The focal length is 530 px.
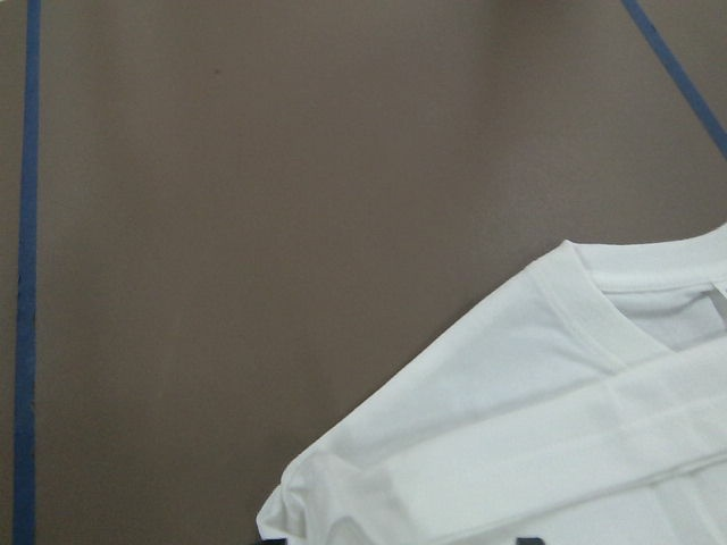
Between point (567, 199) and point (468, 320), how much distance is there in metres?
0.093

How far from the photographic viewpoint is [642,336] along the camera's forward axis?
0.839ft

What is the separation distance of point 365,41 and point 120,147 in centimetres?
17.0

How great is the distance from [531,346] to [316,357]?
0.105 m

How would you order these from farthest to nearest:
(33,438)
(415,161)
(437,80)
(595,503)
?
(437,80), (415,161), (33,438), (595,503)

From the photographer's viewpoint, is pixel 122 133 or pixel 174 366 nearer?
pixel 174 366

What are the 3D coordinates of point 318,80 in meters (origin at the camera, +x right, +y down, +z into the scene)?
(-0.029, -0.125, 0.337)

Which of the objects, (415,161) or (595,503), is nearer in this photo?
(595,503)

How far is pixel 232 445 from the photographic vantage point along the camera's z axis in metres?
0.247

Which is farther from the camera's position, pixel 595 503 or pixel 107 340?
pixel 107 340

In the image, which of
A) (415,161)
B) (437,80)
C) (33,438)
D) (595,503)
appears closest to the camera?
(595,503)

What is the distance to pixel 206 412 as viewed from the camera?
0.253m

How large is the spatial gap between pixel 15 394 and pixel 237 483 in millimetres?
123

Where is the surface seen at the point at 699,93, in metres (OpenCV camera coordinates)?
(0.204, -0.111, 0.320)

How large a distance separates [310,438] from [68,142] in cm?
23.7

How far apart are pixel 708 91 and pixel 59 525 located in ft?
1.383

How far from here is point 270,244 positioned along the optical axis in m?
0.289

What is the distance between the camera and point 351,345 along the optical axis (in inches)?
10.40

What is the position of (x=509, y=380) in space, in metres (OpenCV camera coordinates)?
(0.069, 0.050, 0.250)

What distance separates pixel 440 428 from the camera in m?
0.243

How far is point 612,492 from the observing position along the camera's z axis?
0.748ft

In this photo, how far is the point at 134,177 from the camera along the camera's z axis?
0.312 meters

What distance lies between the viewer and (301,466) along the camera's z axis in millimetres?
238
